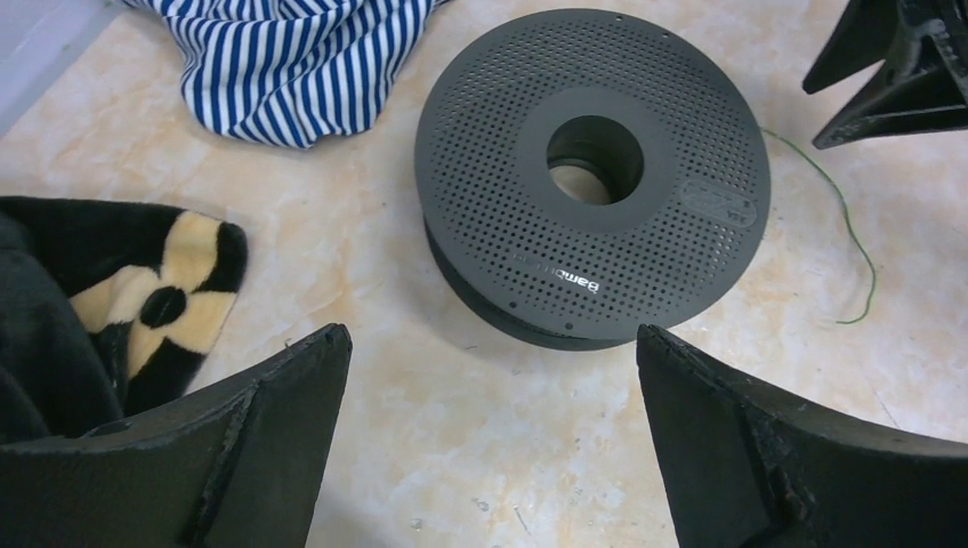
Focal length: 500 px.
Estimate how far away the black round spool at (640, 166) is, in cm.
28.3
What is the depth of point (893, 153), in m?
0.362
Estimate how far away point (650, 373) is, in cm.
13.7
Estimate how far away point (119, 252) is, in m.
0.292
